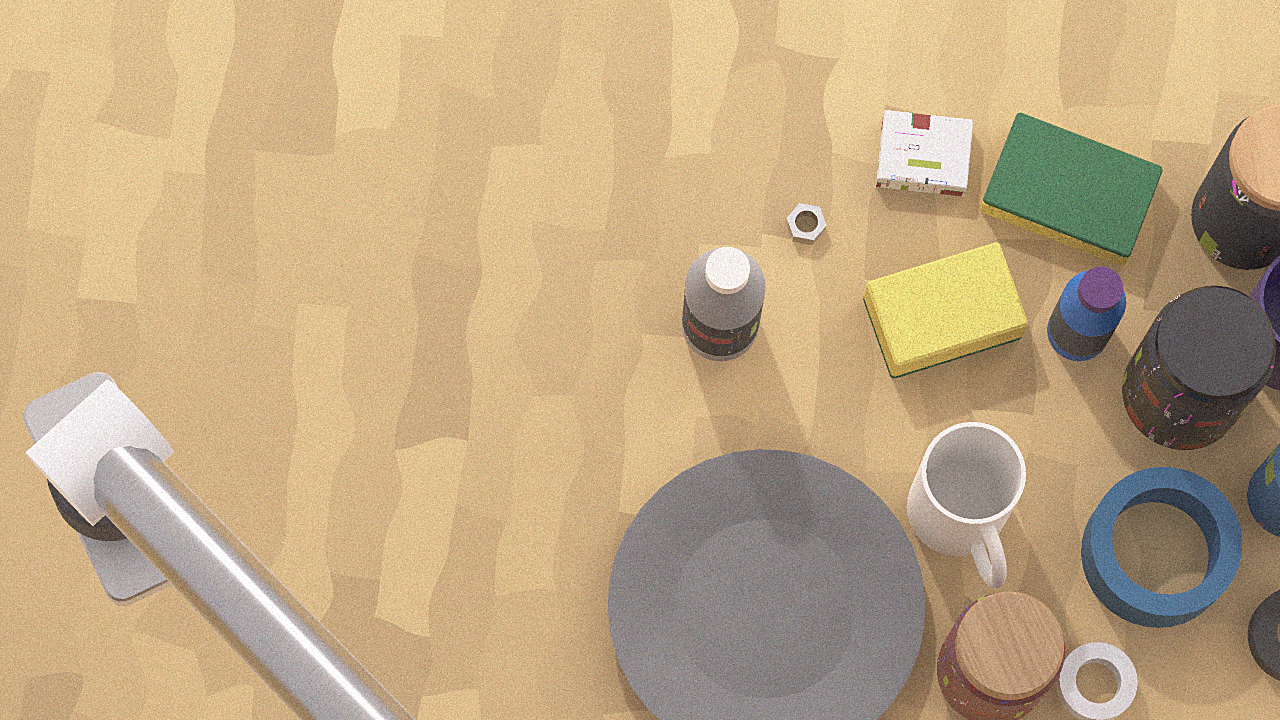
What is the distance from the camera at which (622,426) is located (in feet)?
7.854

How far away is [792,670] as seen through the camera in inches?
92.39

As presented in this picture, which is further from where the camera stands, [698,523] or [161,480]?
[698,523]

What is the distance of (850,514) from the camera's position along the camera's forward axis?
2366 mm

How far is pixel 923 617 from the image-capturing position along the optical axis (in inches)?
92.12

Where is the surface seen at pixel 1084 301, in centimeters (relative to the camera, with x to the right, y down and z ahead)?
(30.8, -4.0, 230.4)

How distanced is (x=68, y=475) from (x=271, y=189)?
0.634m

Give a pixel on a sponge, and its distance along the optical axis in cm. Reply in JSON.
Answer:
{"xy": [945, 310], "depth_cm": 237.7}

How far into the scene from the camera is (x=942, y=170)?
242.3cm

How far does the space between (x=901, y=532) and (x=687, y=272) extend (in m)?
0.249

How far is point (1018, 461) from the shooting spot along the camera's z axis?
2.279 metres

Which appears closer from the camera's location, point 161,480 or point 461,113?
point 161,480

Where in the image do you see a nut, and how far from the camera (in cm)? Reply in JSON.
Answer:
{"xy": [811, 213], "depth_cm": 242.6}

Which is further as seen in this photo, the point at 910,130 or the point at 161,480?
the point at 910,130

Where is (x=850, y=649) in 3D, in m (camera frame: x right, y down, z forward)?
(0.149, 0.204, 2.350)

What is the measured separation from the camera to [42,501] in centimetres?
237.5

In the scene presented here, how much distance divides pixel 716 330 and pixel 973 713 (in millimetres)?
320

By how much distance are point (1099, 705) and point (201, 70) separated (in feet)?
2.625

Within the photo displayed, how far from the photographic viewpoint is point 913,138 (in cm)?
242.9
